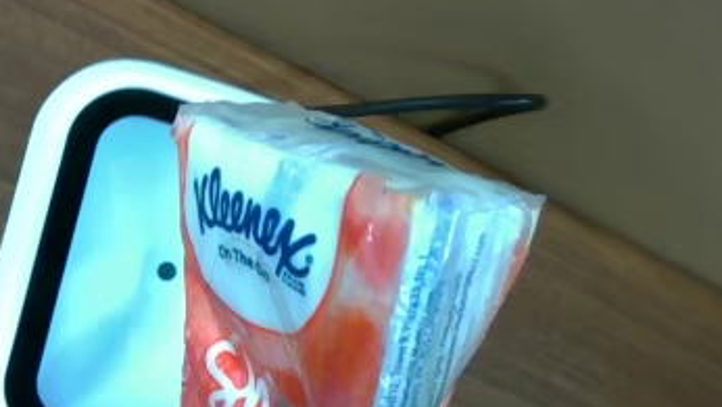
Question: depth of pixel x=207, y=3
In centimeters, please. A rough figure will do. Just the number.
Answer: 28

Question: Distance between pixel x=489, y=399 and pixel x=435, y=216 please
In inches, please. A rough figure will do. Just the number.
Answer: 9

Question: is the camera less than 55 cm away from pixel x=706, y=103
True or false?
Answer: true

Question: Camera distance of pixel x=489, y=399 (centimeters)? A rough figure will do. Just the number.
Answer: 29

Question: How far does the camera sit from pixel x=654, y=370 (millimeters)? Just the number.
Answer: 346

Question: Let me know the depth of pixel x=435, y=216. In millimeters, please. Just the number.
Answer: 74

